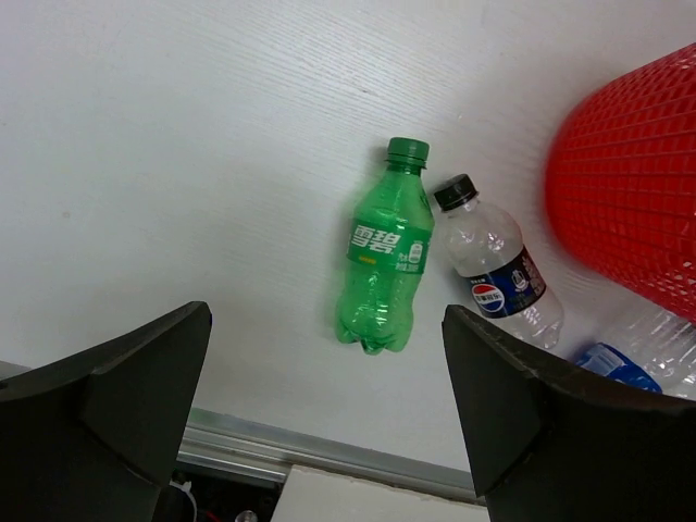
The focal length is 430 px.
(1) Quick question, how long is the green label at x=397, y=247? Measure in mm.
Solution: 56mm
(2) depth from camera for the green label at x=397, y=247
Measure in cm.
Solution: 29.6cm
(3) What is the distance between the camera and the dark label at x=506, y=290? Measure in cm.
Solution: 32.4cm
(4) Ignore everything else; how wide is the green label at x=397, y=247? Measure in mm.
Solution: 30mm
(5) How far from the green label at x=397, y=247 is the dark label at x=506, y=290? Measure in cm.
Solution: 9.6cm
